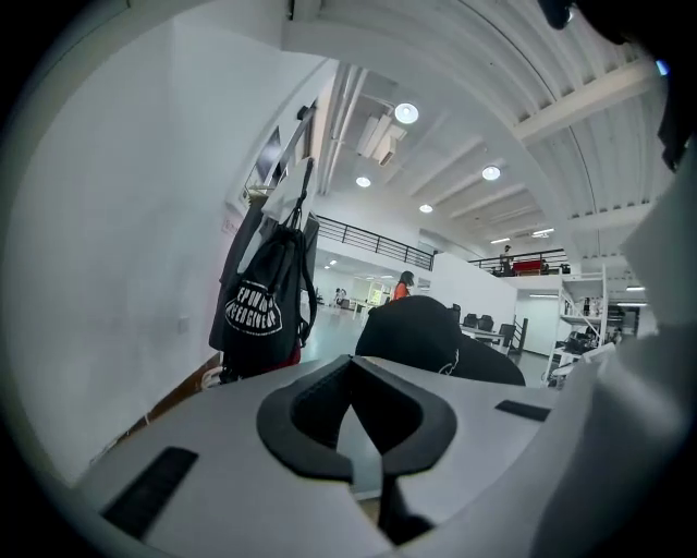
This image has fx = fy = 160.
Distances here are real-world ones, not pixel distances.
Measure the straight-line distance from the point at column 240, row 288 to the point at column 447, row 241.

8.43 meters

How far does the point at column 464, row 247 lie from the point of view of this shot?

7.11 meters

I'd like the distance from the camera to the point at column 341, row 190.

6.24 meters

